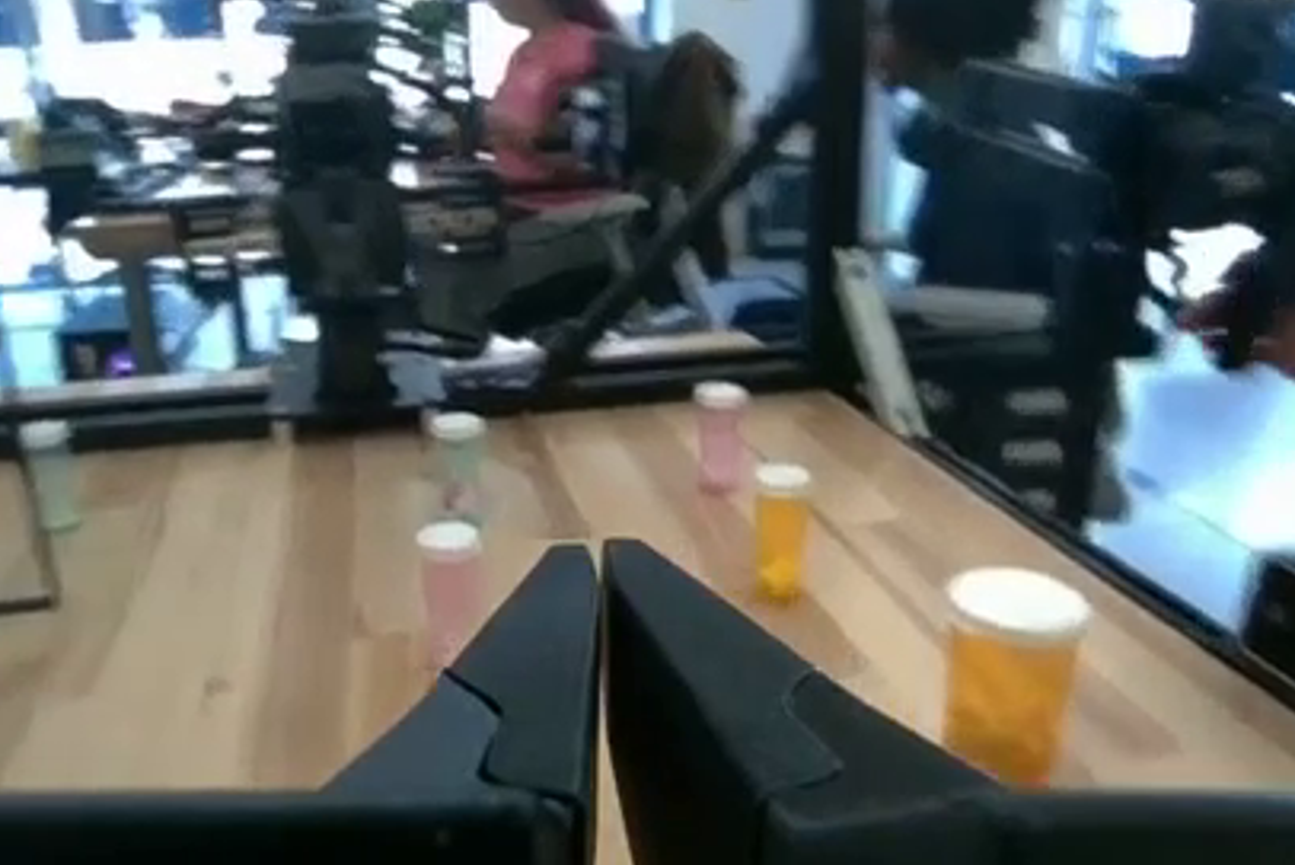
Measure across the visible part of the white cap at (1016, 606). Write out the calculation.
Real size: about 4.6 cm
Edge pixels: (952, 606), (1089, 606)
Size in the image = 1089 - 952 = 137 px
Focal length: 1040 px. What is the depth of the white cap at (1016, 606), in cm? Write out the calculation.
Distance = focal length * real size / size in the image = 1040 * 4.6 / 137 = 34.9 cm
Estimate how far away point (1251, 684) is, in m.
0.41
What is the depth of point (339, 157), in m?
0.58
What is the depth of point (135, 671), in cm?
46.3
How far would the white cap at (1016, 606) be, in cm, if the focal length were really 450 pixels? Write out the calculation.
Distance = focal length * real size / size in the image = 450 * 4.6 / 137 = 15.1 cm
